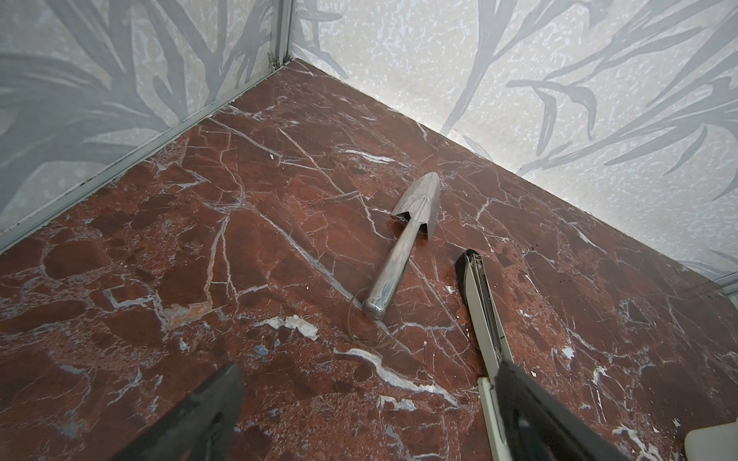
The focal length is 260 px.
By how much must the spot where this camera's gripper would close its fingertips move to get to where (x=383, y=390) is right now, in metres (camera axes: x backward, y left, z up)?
(-0.135, -0.014, -0.083)

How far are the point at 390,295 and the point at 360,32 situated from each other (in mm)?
497

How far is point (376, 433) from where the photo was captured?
20.9cm

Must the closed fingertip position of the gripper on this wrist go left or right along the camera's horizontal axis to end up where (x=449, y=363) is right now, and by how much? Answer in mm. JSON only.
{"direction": "right", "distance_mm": 85}

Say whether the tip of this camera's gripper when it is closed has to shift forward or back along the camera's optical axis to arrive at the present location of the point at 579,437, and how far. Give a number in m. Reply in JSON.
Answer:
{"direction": "back", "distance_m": 0.034}

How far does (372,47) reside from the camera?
52.4 centimetres

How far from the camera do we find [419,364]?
0.253 m

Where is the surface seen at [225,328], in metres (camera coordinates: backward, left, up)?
(-0.214, 0.117, -0.077)

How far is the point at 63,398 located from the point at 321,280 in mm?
184

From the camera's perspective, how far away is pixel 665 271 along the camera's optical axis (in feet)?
1.870

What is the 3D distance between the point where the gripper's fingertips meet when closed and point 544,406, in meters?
0.054

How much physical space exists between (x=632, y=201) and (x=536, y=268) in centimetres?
41.1

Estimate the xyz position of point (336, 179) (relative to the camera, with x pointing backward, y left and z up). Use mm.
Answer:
(-365, 44, 66)

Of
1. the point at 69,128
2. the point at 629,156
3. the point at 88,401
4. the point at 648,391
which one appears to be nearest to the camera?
the point at 88,401

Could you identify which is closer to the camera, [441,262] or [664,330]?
[441,262]

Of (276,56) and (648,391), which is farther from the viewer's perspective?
(276,56)

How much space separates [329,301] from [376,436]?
0.111 meters

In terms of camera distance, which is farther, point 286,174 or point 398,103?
point 398,103

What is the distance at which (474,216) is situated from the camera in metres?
0.431

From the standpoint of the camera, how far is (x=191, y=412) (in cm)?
7.1

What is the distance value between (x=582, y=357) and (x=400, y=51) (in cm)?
56.3

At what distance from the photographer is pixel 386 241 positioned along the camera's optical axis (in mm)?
330

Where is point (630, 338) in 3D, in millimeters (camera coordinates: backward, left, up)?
(-391, -398, -155)

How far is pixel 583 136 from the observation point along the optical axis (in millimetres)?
538

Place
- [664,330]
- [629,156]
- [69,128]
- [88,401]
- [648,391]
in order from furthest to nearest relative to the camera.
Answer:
[629,156]
[664,330]
[648,391]
[69,128]
[88,401]

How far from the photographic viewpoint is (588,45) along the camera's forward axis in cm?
44.7

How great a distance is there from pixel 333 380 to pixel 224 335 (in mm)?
96
